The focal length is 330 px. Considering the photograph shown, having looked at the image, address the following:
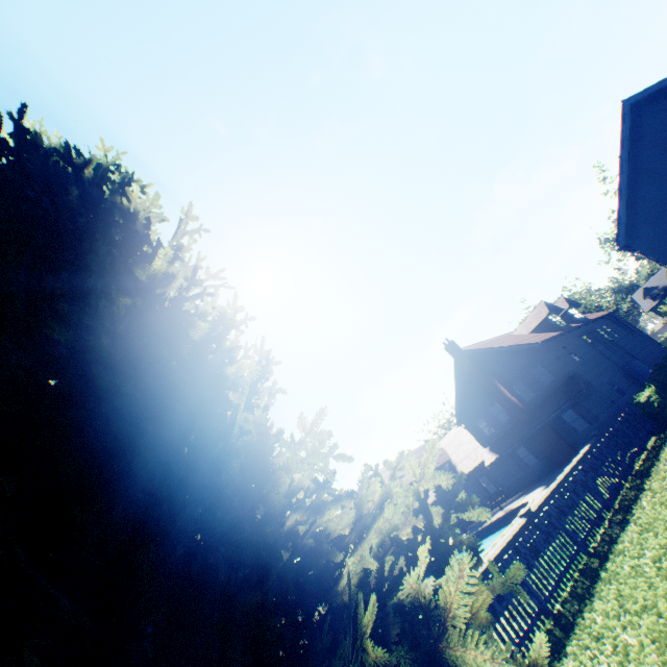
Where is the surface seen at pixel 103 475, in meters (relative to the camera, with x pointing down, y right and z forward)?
(1.20, -1.94, 2.81)

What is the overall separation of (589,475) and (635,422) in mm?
5852

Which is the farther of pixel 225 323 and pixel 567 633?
pixel 567 633

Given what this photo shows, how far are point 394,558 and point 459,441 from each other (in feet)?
118

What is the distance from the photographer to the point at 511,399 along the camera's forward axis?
2627cm

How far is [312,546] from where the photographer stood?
9.61 feet

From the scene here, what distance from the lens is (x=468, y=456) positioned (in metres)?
31.6

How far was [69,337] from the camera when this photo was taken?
2346mm

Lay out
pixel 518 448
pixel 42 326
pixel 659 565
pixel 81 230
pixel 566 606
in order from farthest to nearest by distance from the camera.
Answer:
1. pixel 518 448
2. pixel 566 606
3. pixel 659 565
4. pixel 81 230
5. pixel 42 326

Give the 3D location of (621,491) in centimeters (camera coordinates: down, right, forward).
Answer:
(514, 938, 1086)

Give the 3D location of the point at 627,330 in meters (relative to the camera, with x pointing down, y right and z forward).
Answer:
(-0.27, 30.15, 34.16)

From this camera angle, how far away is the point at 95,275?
366 centimetres

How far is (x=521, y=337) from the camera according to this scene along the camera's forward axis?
96.3 ft

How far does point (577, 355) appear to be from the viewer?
25375 millimetres

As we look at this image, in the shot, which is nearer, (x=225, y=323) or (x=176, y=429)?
(x=176, y=429)

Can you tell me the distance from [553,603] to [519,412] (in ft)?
67.7

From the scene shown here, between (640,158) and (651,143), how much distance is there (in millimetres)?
700

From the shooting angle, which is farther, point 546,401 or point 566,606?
point 546,401

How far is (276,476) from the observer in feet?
5.49

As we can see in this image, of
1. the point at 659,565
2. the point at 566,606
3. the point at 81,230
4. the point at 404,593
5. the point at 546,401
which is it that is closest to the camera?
the point at 404,593

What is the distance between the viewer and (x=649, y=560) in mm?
6480

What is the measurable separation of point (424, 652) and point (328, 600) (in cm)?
130

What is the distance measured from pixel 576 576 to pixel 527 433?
19017mm
